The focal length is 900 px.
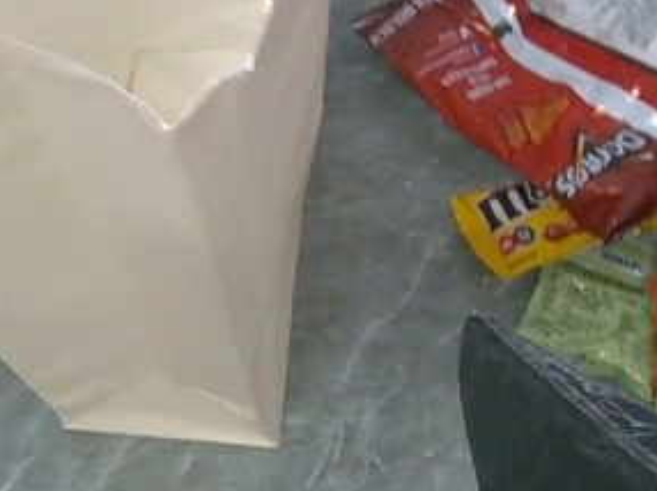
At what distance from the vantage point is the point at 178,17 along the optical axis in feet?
1.836

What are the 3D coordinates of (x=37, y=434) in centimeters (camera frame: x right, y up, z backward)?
(-16.1, -10.5, -48.9)

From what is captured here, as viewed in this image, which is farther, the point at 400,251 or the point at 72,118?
the point at 400,251

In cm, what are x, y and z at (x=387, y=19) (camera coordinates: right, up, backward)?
(3.6, 14.1, -56.4)

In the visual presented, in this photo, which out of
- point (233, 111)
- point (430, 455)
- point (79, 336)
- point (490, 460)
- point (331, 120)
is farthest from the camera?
point (331, 120)

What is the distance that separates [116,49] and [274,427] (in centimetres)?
25.9

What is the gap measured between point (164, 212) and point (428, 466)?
27.1cm

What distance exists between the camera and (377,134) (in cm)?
56.4

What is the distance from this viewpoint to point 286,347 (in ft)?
1.617

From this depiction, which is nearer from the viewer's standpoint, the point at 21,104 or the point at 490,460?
the point at 490,460

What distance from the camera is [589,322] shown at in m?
0.497

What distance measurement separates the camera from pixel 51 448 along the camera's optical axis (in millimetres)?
486

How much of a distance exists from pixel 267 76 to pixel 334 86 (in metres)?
0.332

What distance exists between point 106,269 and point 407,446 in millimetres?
215

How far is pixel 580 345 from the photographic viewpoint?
0.488 m

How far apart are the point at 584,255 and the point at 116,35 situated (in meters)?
0.310

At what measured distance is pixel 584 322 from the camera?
497 millimetres

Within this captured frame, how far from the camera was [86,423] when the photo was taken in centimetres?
48.2

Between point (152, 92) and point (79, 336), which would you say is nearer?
point (79, 336)

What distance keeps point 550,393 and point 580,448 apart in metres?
0.011

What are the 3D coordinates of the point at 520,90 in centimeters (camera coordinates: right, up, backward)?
(11.2, 9.2, -54.1)

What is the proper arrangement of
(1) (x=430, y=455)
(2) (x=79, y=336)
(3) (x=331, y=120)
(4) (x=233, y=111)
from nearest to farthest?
(4) (x=233, y=111), (2) (x=79, y=336), (1) (x=430, y=455), (3) (x=331, y=120)

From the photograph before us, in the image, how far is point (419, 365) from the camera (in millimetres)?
499
